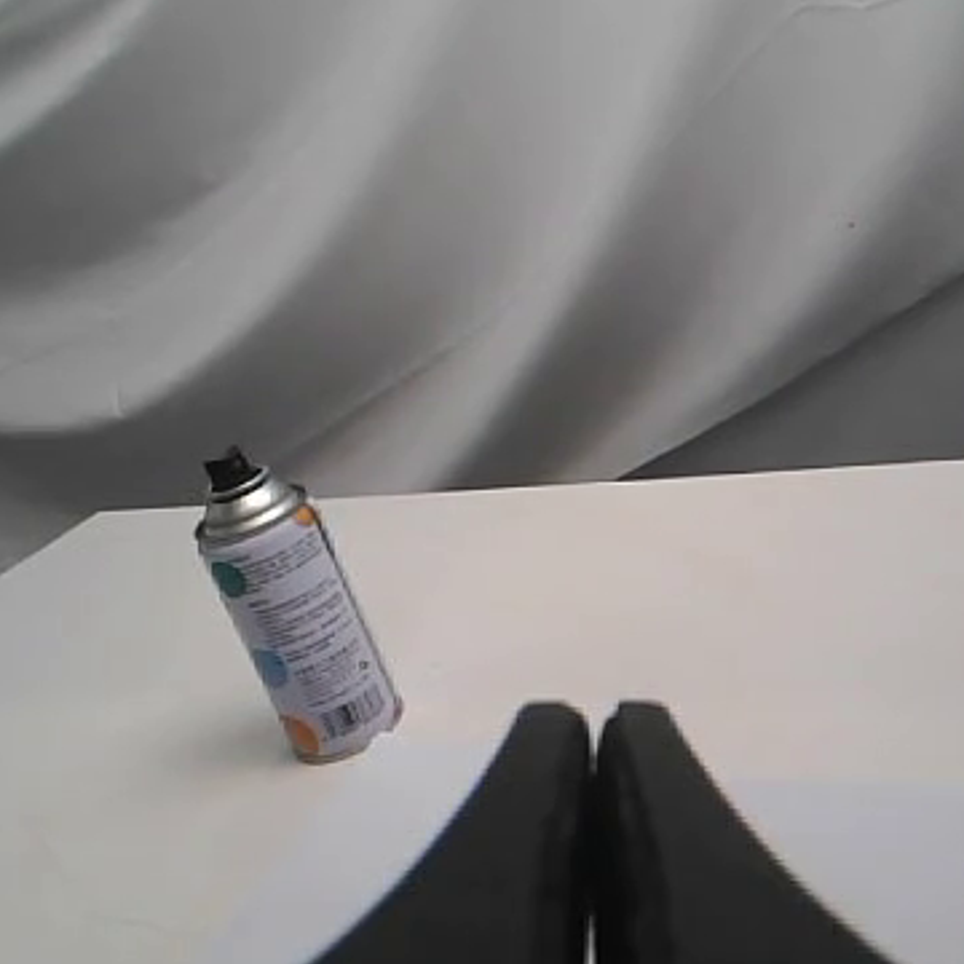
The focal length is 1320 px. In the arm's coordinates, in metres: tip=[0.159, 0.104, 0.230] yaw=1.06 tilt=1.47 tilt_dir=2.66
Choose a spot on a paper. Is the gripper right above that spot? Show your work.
Paper: at (895, 871)
Where the gripper would land: below the picture
Error right in the picture ≈ 0.033 m
Error up in the picture ≈ 0.258 m
Picture right, in the arm's axes = (cos(yaw), sin(yaw)) = (cos(1.06), sin(1.06)) = (0.489, 0.872)
Picture up, in the arm's axes = (-sin(yaw), cos(yaw)) = (-0.872, 0.489)
Move = error right × picture right + error up × picture up = 0.033 × (0.489, 0.872) + 0.258 × (-0.872, 0.489) = (-0.209, 0.155) m
New position = tip + move = (0.159, 0.104) + (-0.209, 0.155) = (-0.050, 0.259) m
Length of the move = √((-0.209)² + 0.155²) = 0.260 m
Lined up (within 0.02 m)? 0.260 ≥ 0.02, so no
